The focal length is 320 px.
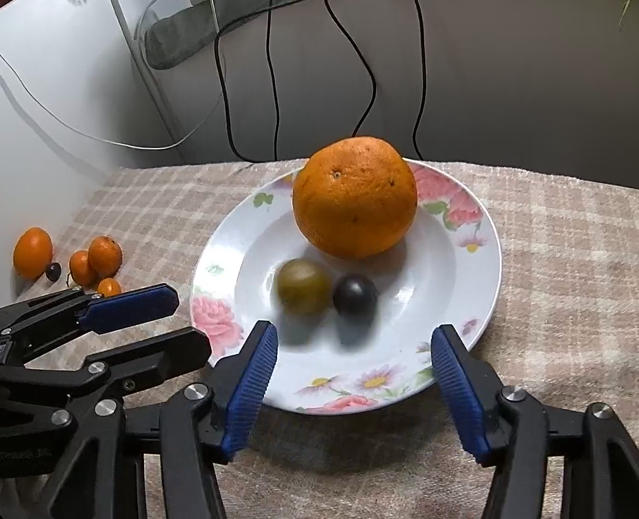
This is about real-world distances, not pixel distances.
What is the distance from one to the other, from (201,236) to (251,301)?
0.364 feet

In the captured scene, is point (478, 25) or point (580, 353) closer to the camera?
point (580, 353)

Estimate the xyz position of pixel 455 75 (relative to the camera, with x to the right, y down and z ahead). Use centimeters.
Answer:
(14.7, -20.5, 29.3)

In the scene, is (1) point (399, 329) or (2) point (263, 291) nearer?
(1) point (399, 329)

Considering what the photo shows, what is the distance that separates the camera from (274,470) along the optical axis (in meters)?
0.13

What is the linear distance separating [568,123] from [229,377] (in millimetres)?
404

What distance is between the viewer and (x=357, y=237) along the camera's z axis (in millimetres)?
169

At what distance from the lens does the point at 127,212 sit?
1.143ft

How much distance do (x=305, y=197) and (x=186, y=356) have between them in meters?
0.10

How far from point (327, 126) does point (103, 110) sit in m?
0.39

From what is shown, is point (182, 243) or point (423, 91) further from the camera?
point (423, 91)

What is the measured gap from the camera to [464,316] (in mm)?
135

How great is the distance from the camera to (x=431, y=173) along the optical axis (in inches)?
7.70

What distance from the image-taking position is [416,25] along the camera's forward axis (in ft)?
0.87

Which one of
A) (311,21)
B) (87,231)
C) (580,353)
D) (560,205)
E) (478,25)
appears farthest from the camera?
(87,231)

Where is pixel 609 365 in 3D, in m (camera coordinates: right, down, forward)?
(0.149, 0.058, 0.110)

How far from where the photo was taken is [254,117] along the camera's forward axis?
1.486 ft

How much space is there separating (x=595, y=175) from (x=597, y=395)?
33.0cm

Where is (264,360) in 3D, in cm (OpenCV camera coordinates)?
(-1.9, 3.4, 10.6)

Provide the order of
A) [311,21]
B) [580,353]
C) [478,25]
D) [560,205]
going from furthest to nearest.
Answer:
[311,21], [478,25], [560,205], [580,353]

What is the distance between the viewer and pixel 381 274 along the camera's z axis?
18.8 centimetres

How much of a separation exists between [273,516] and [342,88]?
0.42 meters

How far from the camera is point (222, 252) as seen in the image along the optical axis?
0.679ft
